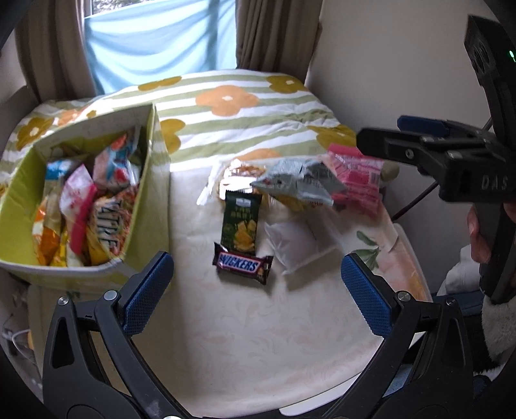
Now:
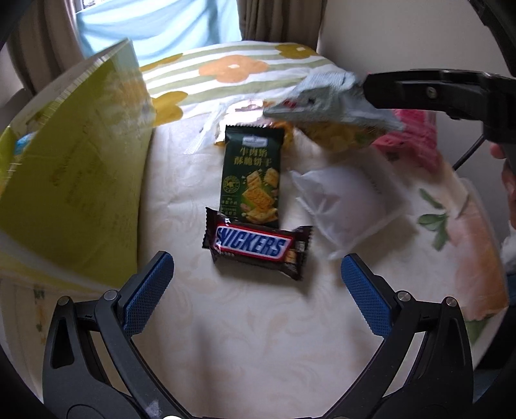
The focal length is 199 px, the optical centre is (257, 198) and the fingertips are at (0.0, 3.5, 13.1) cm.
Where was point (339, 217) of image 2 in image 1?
[288, 252]
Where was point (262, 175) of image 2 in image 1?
[246, 224]
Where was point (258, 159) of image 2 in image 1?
[245, 214]
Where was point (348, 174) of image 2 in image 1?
[297, 227]
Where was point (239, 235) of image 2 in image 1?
[232, 258]
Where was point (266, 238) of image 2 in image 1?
[247, 261]
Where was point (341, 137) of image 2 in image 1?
[296, 204]
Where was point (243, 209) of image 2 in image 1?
[235, 244]
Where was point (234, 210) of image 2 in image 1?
[230, 244]
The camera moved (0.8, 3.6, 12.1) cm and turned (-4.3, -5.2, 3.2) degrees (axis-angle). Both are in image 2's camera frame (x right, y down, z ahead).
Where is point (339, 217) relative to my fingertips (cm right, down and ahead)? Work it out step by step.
In image 1: (288, 252)
Lens distortion: too large to triangulate
Estimated depth ≈ 13.7 cm
Right of the camera ≈ 6.0 cm
Down from the camera ≈ 1.4 cm
From the fingertips = (right, down, depth) − fingertips = (6.0, 1.4, 13.7) − (0.0, 3.5, 13.1) = (6.0, -2.1, 0.6) cm
Between the fingers? no
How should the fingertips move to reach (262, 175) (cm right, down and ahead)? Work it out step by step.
In image 1: (246, 224)
Lens distortion: small
Corrected for the turn = (246, 224) rotated by (4.3, 5.2, -3.2) degrees = (265, 209)
Parallax in y = 209 − 175 = 34 px
Pixels from centre = 209 − 198 = 11 px
Depth = (focal length × move down − pixels from centre × move ahead) ÷ parallax = (199 × 3.6 − 11 × 12.1) ÷ 34 = (716.4 − 133.1) ÷ 34 = 583.3 ÷ 34 = 17.2 cm
Right of the camera = (x − centre x) × depth ÷ focal length = (262 − 257) × 17.2 ÷ 199 = 0.4 cm
Down from the camera = (y − centre y) × depth ÷ focal length = (175 − 198) × 17.2 ÷ 199 = -2.0 cm
From the fingertips = (right, down, depth) − fingertips = (0.4, -2.0, 17.2) − (0.0, 3.5, 13.1) = (0.4, -5.5, 4.1) cm
Between the fingers? no
